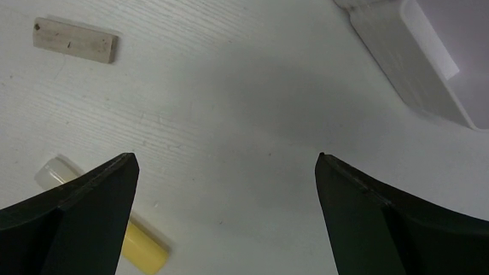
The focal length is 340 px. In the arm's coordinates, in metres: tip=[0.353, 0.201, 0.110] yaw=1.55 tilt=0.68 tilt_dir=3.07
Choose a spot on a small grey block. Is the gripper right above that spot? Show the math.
Small grey block: at (55, 36)
Spot straight below the gripper: (219, 117)
Gap right in the picture ≈ -0.112 m
Gap up in the picture ≈ 0.060 m
Picture right, in the arm's axes = (cos(yaw), sin(yaw)) = (cos(1.55), sin(1.55)) = (0.021, 1.000)
Picture up, in the arm's axes = (-sin(yaw), cos(yaw)) = (-1.000, 0.021)
Move = gap right × picture right + gap up × picture up = -0.112 × (0.021, 1.000) + 0.060 × (-1.000, 0.021) = (-0.062, -0.111) m
Goal = tip + move = (0.353, 0.201) + (-0.062, -0.111) = (0.291, 0.090) m
Distance to move = √((-0.062)² + (-0.111)²) = 0.127 m
Lined up (within 0.02 m)? 0.127 ≥ 0.02, so no
